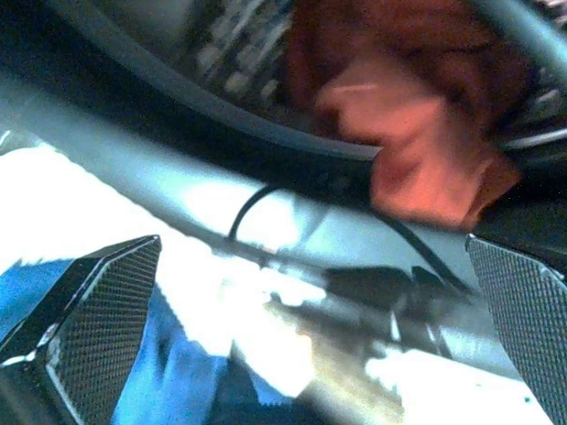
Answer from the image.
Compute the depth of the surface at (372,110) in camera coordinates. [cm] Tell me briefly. About 19.0 cm from the camera.
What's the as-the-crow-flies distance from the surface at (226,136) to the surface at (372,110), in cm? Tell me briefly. About 9.1 cm apart.
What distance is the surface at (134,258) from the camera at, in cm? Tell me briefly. 9.2 cm.
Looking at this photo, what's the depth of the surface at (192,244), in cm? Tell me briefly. Roughly 19.5 cm.
